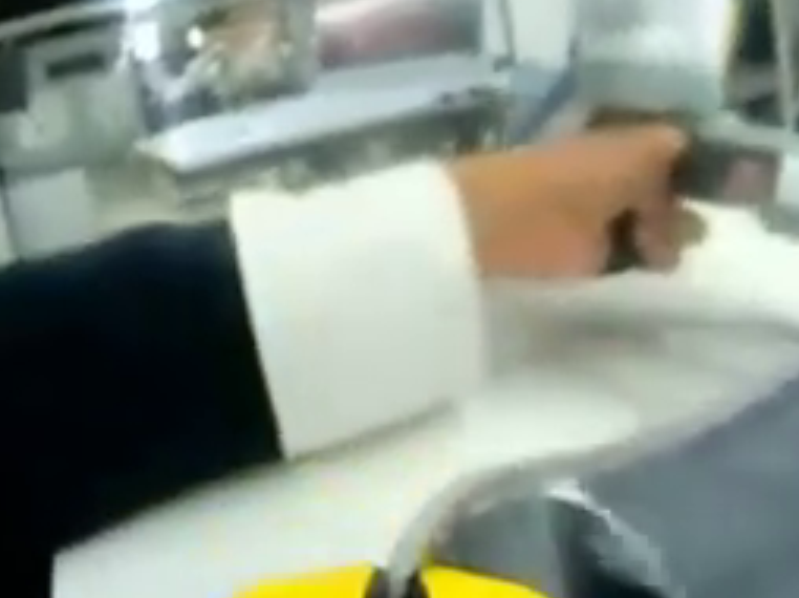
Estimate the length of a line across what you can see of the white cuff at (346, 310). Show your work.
True span ≈ 8.4 cm
Endpoints: (253, 329), (478, 284)
Span in the image = √((478 - 253)² + (329 - 284)²) = 229 px
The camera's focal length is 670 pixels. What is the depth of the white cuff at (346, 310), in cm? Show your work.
Distance from the camera = focal length · true span / span in the image = 670 · 8.4 / 229 = 24.6 cm
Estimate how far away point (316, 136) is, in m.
0.44
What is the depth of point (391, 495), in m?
0.24
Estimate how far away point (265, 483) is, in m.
0.26
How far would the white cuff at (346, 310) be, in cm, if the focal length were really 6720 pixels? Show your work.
Distance from the camera = focal length · true span / span in the image = 6720 · 8.4 / 229 = 246.5 cm
